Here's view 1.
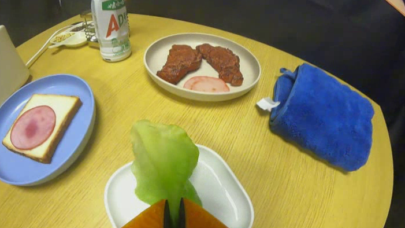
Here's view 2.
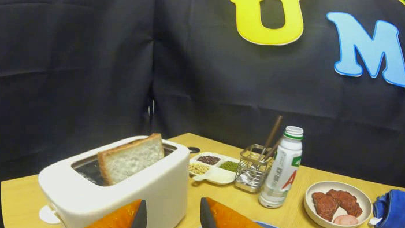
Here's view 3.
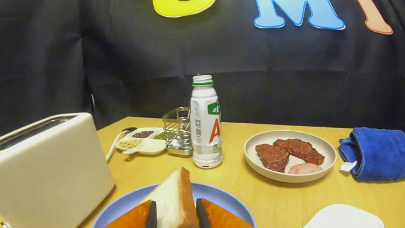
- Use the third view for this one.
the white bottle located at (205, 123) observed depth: 349 millimetres
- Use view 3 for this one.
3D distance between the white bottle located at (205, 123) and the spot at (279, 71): 411 millimetres
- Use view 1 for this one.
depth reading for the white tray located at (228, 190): 184 millimetres
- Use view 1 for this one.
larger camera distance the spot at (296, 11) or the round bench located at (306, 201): The spot at (296, 11)
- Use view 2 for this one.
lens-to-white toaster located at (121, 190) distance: 160 millimetres
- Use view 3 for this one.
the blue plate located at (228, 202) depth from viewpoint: 224 millimetres
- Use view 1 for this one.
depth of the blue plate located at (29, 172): 140 millimetres
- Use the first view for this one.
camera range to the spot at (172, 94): 274 millimetres
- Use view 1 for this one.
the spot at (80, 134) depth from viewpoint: 194 millimetres
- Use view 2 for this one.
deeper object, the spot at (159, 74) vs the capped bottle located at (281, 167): The spot at (159, 74)
